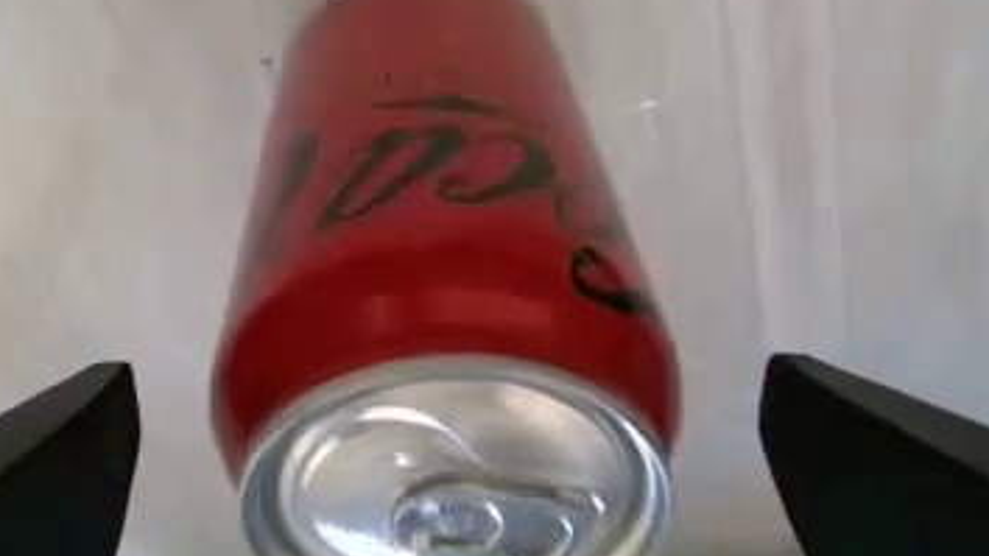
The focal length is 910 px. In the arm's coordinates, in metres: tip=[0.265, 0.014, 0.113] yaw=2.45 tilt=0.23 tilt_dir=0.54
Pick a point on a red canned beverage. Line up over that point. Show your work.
Red canned beverage: at (440, 431)
Going straight down, the gripper lands at: (456, 409)
Offset right in the picture ≈ -0.002 m
Offset up in the picture ≈ -0.001 m
Picture right, in the arm's axes = (cos(yaw), sin(yaw)) = (cos(2.45), sin(2.45)) = (-0.770, 0.638)
Picture up, in the arm's axes = (-sin(yaw), cos(yaw)) = (-0.638, -0.770)
Move = offset right × picture right + offset up × picture up = -0.002 × (-0.770, 0.638) + (-0.001) × (-0.638, -0.770) = (0.002, -0.001) m
Goal = tip + move = (0.265, 0.014) + (0.002, -0.001) = (0.267, 0.013) m
Length of the move = √(0.002² + (-0.001)²) = 0.002 m
Lined up already (within 0.02 m)? 0.002 < 0.02, so yes
